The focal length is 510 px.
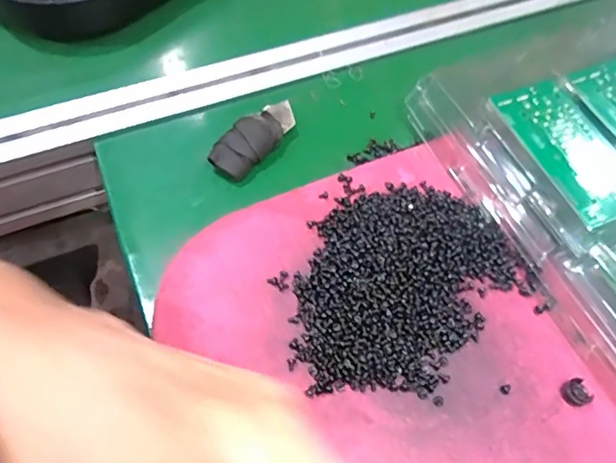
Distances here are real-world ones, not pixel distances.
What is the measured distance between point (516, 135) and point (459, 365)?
14.8 centimetres

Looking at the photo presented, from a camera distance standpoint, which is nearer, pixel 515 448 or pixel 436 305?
pixel 515 448

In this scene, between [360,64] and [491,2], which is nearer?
[360,64]

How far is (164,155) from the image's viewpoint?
1.161 ft

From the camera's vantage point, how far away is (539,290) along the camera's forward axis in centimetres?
32.0

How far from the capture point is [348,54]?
422 mm

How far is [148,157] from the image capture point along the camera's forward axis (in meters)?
0.352

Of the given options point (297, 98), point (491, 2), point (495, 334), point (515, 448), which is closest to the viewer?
point (515, 448)

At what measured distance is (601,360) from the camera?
0.296 m

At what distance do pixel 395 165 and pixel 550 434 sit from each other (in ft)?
0.629

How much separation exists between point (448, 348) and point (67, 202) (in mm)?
321

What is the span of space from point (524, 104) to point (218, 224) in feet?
0.713

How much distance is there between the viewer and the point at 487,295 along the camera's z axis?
315 mm

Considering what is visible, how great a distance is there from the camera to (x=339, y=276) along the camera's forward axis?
305 mm

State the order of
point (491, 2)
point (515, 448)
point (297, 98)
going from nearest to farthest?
point (515, 448)
point (297, 98)
point (491, 2)

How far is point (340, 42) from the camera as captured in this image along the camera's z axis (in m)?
0.426

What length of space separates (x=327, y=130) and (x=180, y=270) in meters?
0.150

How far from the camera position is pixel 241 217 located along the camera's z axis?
33.3 centimetres

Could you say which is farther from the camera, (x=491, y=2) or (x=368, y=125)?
(x=491, y=2)

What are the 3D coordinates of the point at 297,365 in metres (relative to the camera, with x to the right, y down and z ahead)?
(-0.006, 0.076, 0.287)

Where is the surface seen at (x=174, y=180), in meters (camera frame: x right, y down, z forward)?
(-0.092, -0.035, 0.348)

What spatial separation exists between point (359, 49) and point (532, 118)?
16.1 cm

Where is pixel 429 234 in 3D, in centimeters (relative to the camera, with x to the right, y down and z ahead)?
(7.7, 0.2, 32.1)
